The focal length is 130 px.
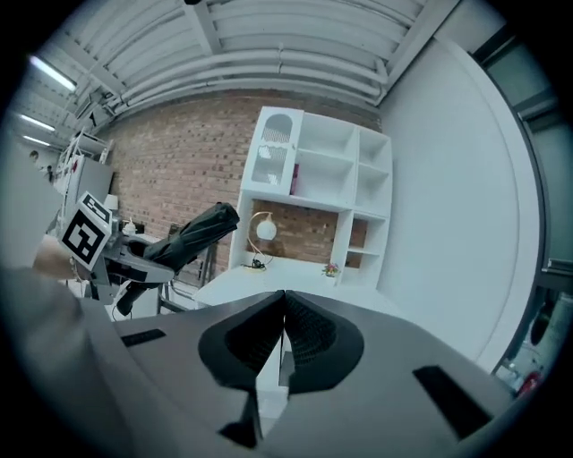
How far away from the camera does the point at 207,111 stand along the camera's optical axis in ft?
3.356

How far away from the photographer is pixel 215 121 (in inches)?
40.54

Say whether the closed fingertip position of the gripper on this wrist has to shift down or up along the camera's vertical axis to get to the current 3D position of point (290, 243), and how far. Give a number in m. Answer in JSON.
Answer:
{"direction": "down", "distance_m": 0.075}

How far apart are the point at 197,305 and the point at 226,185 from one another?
92.3cm

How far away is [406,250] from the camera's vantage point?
2.349 feet

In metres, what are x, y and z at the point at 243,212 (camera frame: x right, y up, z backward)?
(-0.288, 0.102, -0.867)

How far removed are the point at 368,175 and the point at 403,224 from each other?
1.430 ft

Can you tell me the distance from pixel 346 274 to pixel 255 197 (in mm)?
927

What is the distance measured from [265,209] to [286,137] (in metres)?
0.551

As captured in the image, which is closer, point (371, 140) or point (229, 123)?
point (371, 140)

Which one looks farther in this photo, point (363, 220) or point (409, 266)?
point (363, 220)

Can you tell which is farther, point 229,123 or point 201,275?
point 229,123

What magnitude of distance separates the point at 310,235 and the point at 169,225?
128.8 centimetres

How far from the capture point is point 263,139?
0.754 m

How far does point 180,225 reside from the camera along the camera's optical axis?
1033mm

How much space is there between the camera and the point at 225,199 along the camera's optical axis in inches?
41.53

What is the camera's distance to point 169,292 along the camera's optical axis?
99.4 cm

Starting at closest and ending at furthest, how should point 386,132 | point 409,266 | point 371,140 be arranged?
point 409,266
point 371,140
point 386,132

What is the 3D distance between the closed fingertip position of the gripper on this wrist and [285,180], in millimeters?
731

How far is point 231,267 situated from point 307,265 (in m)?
0.554

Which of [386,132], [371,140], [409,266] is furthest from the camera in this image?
[386,132]

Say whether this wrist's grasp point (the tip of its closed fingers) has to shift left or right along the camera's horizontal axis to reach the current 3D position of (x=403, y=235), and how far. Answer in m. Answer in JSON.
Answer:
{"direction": "right", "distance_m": 0.806}

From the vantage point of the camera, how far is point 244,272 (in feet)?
2.586

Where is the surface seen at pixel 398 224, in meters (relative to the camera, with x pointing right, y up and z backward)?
(0.811, 0.028, -0.827)

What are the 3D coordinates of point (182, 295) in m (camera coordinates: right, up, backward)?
(-0.979, -0.631, -0.994)

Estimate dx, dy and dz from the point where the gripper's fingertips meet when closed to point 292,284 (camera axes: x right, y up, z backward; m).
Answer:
(0.033, -0.272, -0.630)

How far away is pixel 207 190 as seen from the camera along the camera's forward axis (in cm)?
104.6
